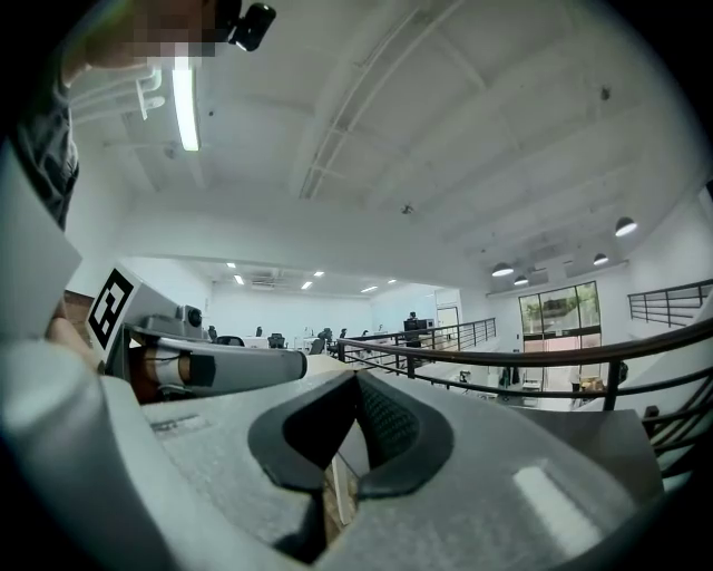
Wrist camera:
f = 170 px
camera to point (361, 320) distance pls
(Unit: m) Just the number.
7.37

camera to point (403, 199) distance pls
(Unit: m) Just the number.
3.26

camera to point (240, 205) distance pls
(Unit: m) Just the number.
2.26

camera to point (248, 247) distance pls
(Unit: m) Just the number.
2.30

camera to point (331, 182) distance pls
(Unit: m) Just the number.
2.66

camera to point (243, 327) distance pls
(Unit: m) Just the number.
5.70

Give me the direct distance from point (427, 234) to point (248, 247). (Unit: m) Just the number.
4.16

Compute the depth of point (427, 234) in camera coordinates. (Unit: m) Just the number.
4.29

